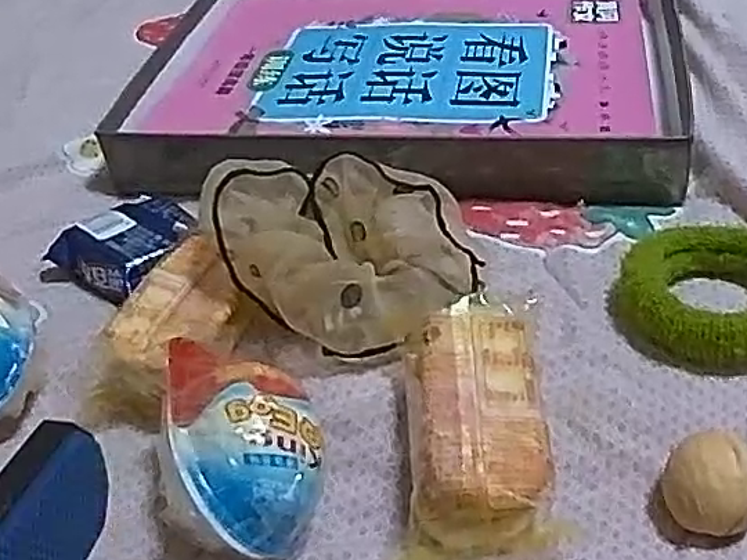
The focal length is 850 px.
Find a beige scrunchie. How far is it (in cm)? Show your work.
Location: (343, 259)
Opposite edges: (228, 266), (472, 247)
Size in pixels = √((472 − 228)² + (266 − 247)²) = 245 px
True size ≈ 9.3 cm
Depth = focal length × true size ÷ size in pixels = 850 × 9.3 ÷ 245 = 32.3 cm
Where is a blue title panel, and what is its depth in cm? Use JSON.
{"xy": [419, 65], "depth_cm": 50.1}
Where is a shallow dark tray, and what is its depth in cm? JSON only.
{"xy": [542, 168], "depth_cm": 39.0}
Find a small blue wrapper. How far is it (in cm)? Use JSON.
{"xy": [122, 245], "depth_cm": 34.7}
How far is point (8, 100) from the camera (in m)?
0.495
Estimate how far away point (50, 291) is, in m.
0.351
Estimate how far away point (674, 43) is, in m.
0.465
